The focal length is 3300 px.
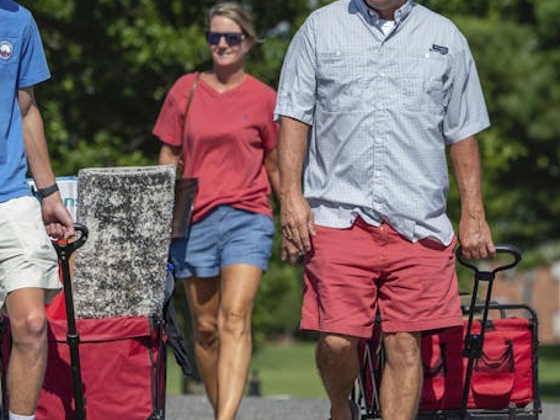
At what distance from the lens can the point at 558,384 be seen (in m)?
68.7

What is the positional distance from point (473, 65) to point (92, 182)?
157 cm

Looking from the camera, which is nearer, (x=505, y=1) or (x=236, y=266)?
(x=236, y=266)

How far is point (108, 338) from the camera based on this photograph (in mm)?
12532

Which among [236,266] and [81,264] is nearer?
[81,264]

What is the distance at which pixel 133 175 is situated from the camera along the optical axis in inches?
514

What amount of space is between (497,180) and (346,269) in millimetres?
46932

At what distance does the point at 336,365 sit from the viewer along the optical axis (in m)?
12.6

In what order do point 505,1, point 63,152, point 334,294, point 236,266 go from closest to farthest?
point 334,294 < point 236,266 < point 63,152 < point 505,1

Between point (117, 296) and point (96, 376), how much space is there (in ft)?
2.07

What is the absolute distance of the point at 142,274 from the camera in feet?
42.8

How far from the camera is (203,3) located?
42033mm

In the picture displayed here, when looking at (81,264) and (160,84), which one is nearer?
(81,264)

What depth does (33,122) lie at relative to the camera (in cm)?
1194

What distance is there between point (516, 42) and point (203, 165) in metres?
41.0

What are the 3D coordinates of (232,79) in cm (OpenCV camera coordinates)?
(-25, -68, 1720)

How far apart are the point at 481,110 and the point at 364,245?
81cm

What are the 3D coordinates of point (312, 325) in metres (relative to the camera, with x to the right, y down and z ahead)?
(0.12, 0.44, 12.51)

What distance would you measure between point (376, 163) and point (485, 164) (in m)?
32.2

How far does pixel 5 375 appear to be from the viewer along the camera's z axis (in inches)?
470

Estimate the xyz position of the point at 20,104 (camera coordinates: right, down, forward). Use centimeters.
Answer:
(-93, -38, 1185)

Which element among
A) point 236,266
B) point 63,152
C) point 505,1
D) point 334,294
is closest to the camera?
point 334,294

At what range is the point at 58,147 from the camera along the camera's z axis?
39.8 meters
